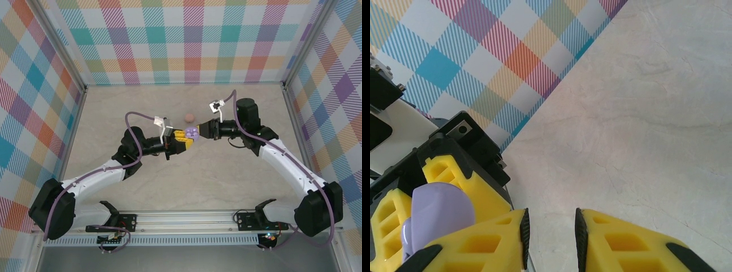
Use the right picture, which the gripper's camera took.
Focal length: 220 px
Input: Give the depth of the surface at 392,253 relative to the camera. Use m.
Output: Roughly 0.110m.
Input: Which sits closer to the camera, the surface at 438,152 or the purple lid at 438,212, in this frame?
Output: The purple lid at 438,212.
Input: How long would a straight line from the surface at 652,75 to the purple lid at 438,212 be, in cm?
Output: Roughly 48.5cm.
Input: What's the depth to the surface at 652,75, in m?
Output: Roughly 0.462m.
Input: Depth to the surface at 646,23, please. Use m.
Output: Roughly 0.560m.
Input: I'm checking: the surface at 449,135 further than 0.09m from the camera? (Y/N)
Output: Y.
